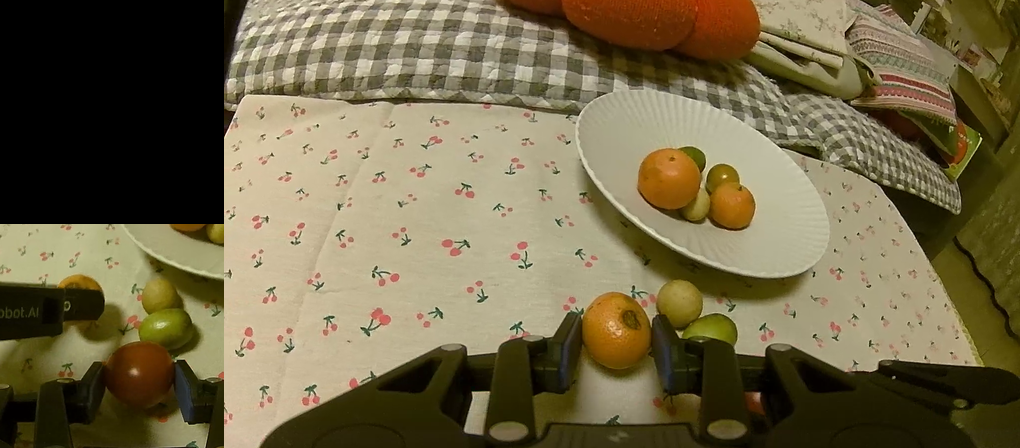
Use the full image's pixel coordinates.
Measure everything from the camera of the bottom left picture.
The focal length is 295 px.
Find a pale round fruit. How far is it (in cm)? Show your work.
Location: (160, 296)
Opposite edges: (141, 296), (176, 291)
Size in the image = √((176 - 141)² + (296 - 291)²) = 35 px
True size ≈ 2.4 cm
Distance from the camera = focal length × true size / size in the image = 295 × 2.4 / 35 = 20.2 cm
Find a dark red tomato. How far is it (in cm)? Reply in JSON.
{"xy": [139, 374], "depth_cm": 12.2}
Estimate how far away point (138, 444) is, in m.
0.147
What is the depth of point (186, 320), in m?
0.178
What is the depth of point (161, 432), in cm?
15.0
